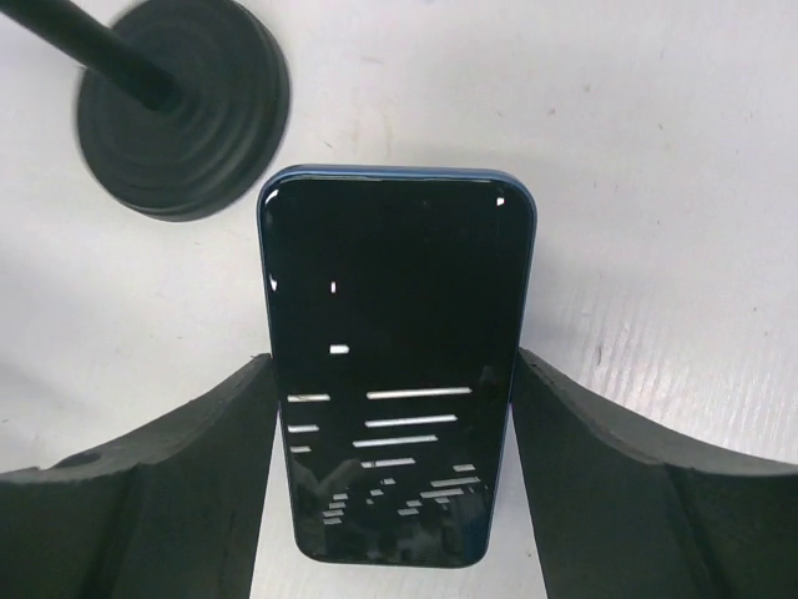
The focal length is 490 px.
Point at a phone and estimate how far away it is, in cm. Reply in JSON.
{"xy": [397, 267], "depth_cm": 13.1}
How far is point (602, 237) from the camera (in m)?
0.197
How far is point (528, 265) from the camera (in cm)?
13.0
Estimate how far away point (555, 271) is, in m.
0.200
